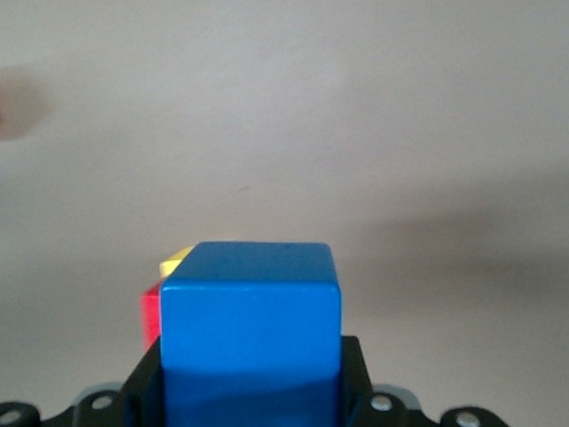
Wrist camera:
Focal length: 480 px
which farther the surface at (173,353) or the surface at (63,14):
the surface at (63,14)
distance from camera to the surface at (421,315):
0.389 m
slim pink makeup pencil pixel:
slim pink makeup pencil not visible
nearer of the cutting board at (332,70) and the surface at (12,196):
no cutting board in this image
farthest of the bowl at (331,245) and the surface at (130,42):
can't see any bowl
